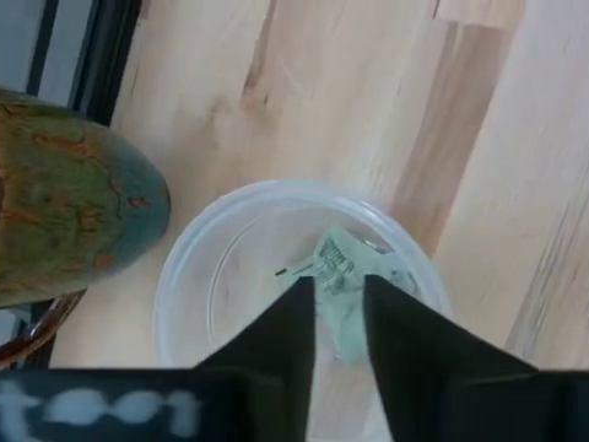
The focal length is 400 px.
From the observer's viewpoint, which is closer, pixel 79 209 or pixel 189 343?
pixel 189 343

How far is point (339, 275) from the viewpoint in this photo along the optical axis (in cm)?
20.5

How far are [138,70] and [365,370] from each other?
0.235m

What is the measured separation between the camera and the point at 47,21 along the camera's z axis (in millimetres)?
289

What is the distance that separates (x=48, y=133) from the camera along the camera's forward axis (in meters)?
0.166

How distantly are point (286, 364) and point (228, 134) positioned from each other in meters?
0.197

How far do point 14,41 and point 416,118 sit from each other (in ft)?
1.005

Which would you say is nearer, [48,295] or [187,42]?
[48,295]

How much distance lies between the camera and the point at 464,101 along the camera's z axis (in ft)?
0.622

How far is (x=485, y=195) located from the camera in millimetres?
186

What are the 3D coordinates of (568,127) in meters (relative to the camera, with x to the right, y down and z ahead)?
(0.122, -0.042, 0.172)

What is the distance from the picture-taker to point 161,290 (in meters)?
0.148

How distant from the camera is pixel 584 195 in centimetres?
16.9

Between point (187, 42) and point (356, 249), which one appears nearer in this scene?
point (356, 249)

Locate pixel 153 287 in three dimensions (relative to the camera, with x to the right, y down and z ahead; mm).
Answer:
(-92, 44, 262)

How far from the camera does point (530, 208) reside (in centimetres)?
17.8

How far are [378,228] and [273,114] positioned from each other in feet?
0.435

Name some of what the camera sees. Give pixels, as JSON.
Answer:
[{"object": "clear cup", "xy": [205, 265]}]
